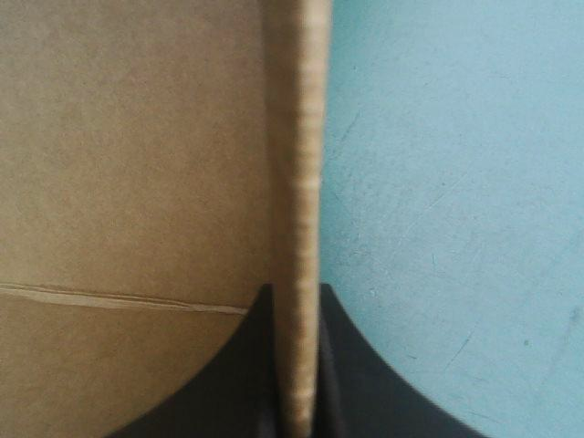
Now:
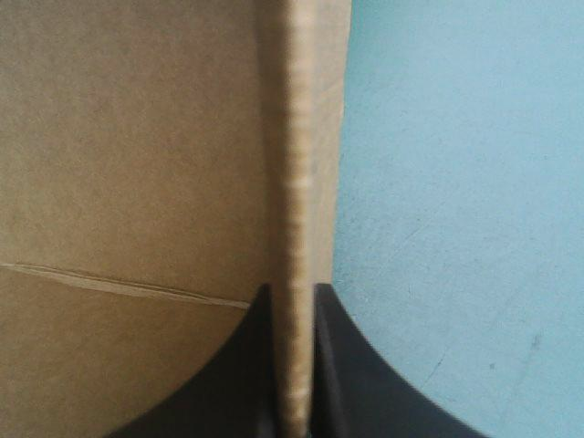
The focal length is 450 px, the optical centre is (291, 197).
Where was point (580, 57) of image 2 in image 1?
out of view
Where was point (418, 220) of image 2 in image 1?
[443, 184]
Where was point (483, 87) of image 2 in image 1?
[516, 33]
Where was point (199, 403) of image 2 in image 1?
on the gripper
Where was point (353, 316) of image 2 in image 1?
[371, 290]
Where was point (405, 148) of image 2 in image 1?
[428, 104]
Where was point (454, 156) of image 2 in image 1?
[484, 112]
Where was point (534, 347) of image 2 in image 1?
[573, 321]
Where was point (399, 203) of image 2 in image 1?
[421, 166]
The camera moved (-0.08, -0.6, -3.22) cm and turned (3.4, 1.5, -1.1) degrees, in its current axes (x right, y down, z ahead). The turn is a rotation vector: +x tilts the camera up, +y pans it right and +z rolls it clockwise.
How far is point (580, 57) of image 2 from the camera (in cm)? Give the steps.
Match in image 1: out of view, so can't triangulate
Depth ≈ 38.5 cm
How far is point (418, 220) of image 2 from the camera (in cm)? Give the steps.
Match in image 1: (443, 184)
Lens distortion: small
Corrected for the turn = (443, 184) rotated by (-3.4, -1.5, 1.1) degrees = (430, 213)
Disparity in x = 430 − 418 = 12 px
Pixels from centre = 430 − 291 = 139 px
Depth = (focal length × move right − pixels from centre × move ahead) / disparity = (450 × (-0.08) − 139 × (-3.22)) / 12 = (-36 − (-447.58)) / 12 = 411.58 / 12 = 34.3 cm
